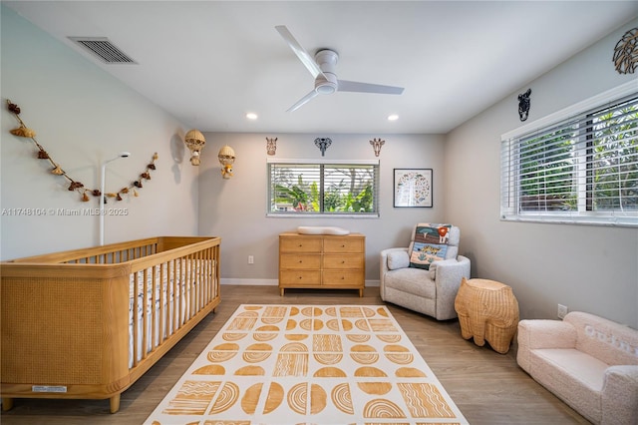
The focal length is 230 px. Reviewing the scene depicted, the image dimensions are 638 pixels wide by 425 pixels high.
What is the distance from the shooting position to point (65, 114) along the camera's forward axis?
1.74 metres

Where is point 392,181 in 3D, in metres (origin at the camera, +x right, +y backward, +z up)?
(1.14, -3.60, 0.49)

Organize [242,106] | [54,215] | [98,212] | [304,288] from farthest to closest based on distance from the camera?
[304,288] > [242,106] > [98,212] > [54,215]

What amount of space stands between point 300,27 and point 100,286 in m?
1.97

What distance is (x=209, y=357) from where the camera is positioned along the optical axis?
1809mm

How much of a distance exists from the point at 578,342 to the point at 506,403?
0.71 meters

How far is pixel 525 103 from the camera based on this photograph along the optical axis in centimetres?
219

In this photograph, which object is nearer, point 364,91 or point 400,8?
point 400,8

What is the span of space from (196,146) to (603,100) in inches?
152

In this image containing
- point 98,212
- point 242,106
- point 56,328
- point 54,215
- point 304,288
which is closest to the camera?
point 56,328

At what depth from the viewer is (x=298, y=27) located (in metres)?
1.52

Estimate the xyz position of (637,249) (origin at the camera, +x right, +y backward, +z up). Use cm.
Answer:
(197, -142, -23)

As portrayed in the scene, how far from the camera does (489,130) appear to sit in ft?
8.73

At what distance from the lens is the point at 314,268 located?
317 cm

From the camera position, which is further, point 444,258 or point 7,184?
point 444,258

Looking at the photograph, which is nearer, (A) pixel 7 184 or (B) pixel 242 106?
(A) pixel 7 184

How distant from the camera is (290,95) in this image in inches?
94.6

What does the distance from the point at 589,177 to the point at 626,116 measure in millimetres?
424

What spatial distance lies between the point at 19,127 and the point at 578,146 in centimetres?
398

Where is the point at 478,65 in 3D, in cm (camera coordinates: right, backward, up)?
(129, -188, 120)

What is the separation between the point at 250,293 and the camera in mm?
3203

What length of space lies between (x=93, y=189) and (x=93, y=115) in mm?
618

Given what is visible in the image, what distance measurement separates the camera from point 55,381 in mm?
1272
